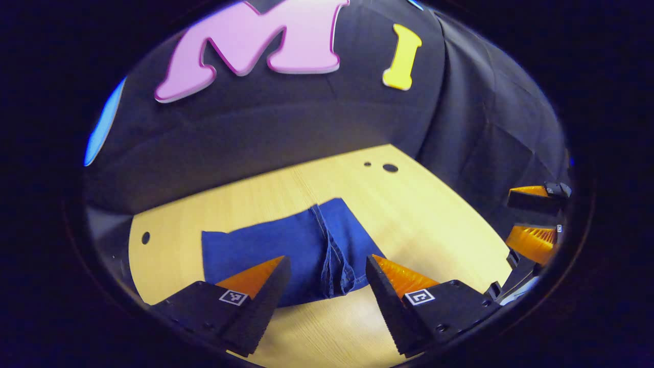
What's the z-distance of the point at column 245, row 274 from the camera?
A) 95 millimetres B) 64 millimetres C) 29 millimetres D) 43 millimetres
A)
